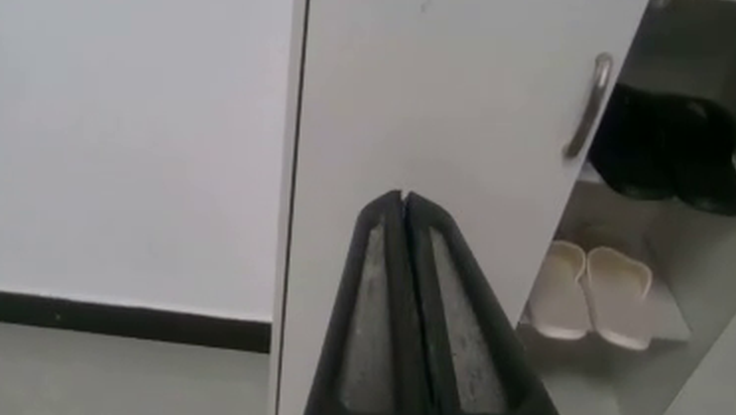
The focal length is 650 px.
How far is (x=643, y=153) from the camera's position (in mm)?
613

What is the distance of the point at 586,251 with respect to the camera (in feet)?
2.62

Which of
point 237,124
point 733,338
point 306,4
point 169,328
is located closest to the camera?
point 306,4

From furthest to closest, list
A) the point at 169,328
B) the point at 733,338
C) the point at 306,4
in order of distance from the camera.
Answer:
the point at 169,328, the point at 733,338, the point at 306,4

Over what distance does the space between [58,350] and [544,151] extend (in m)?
0.81

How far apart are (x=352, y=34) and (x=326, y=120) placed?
0.07 meters

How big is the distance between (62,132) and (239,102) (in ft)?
0.76

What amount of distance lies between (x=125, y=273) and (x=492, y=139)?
647 millimetres

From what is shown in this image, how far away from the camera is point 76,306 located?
972 mm

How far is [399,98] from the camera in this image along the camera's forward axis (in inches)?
18.83

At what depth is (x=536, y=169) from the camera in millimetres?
520

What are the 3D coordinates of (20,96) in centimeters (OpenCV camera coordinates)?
(-42.2, -13.5, 77.7)

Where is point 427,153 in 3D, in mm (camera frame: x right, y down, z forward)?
(45, -41, 507)

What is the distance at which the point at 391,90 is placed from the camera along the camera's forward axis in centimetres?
47.4

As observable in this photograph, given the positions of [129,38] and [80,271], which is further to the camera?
[80,271]

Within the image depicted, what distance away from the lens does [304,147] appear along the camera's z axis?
49.9cm

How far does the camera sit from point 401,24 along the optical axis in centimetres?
44.7

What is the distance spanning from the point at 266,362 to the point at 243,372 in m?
0.04

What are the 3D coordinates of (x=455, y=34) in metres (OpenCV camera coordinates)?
(0.059, -0.118, 0.452)

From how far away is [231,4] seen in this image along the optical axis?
71.1 centimetres

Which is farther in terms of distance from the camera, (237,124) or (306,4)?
(237,124)

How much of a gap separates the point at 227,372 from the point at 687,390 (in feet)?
2.10

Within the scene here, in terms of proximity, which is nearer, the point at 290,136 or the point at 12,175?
the point at 290,136
